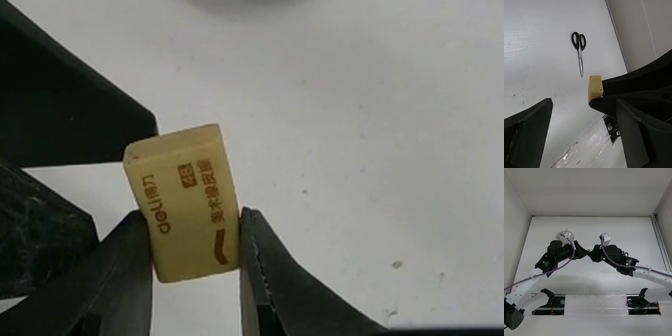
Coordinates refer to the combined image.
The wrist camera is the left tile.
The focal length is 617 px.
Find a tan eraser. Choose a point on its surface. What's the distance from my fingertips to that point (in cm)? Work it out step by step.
Where the fingertips would meet: at (197, 224), depth ≈ 14.9 cm
Tan eraser: at (182, 200), depth ≈ 13.7 cm
Ahead = object depth - fingertip depth = 13.7 - 14.9 = -1.2 cm
Right of the fingertips ≈ -0.3 cm
Down from the fingertips ≈ -0.7 cm
Straight-line distance = √(ahead² + right² + down²) = √((-1.2)² + (-0.3)² + (-0.7)²) = 1.4 cm
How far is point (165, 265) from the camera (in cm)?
14.3
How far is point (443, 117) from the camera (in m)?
0.357
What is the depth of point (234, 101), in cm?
42.2
